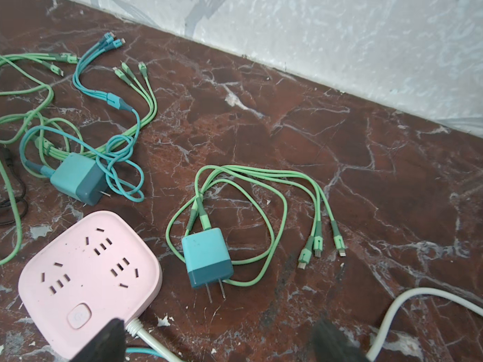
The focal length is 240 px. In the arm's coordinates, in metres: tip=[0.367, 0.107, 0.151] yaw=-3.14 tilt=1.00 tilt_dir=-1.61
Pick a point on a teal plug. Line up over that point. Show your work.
Teal plug: pixel (206, 260)
Where the gripper would land: (202, 338)
Error right in the image ≈ 0.001 m
Error up in the image ≈ 0.058 m
Image right, in the arm's axes = (cos(yaw), sin(yaw)) = (cos(-3.14), sin(-3.14)) = (-1.000, -0.002)
Image up, in the arm's axes = (-sin(yaw), cos(yaw)) = (0.002, -1.000)
Move = error right × image right + error up × image up = 0.001 × (-1.000, -0.002) + 0.058 × (0.002, -1.000) = (-0.001, -0.058) m
New position = tip + move = (0.367, 0.107) + (-0.001, -0.058) = (0.366, 0.049) m
Distance to move = √((-0.001)² + (-0.058)²) = 0.058 m
Lined up before the move (within 0.02 m)? 0.058 ≥ 0.02, so no
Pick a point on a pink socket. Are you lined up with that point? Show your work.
Pink socket: pixel (89, 277)
Where the gripper would land: (202, 338)
Error right in the image ≈ -0.099 m
Error up in the image ≈ 0.042 m
Image right, in the arm's axes = (cos(yaw), sin(yaw)) = (cos(-3.14), sin(-3.14)) = (-1.000, -0.002)
Image up, in the arm's axes = (-sin(yaw), cos(yaw)) = (0.002, -1.000)
Move = error right × image right + error up × image up = -0.099 × (-1.000, -0.002) + 0.042 × (0.002, -1.000) = (0.099, -0.042) m
New position = tip + move = (0.367, 0.107) + (0.099, -0.042) = (0.466, 0.065) m
Distance to move = √(0.099² + (-0.042)²) = 0.108 m
Lined up (within 0.02 m)? 0.108 ≥ 0.02, so no
